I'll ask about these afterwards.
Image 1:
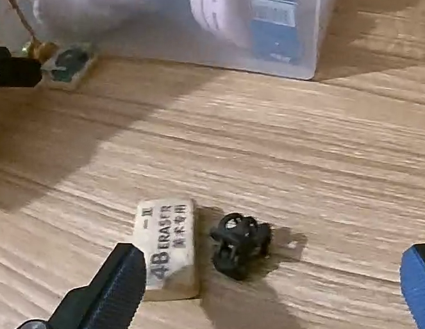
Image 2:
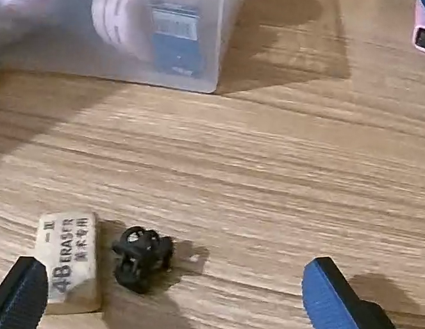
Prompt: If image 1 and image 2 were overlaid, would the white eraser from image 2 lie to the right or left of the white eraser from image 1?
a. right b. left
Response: b

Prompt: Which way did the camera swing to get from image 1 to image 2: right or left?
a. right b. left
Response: a

